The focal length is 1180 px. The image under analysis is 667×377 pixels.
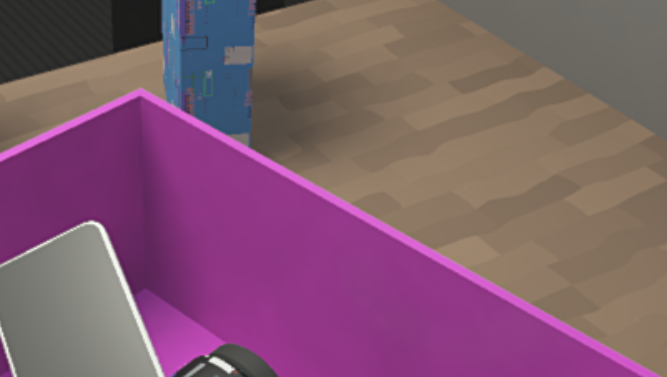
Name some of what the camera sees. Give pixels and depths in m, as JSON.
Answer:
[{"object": "phone", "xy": [83, 366], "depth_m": 0.625}]

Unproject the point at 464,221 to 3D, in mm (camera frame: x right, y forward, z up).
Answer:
(108, 980, -28)

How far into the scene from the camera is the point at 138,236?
84.2cm

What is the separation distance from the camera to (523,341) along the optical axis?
0.639 metres

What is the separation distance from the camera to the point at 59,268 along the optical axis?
26.08 inches

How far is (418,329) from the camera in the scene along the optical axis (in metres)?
0.691

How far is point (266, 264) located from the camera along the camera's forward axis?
2.504ft

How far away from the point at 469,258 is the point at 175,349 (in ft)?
0.836

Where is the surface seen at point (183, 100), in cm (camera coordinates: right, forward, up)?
(-12.3, 97.3, 7.2)

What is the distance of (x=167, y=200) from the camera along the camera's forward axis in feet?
2.654

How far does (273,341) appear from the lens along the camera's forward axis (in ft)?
2.603

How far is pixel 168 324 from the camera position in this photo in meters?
0.844
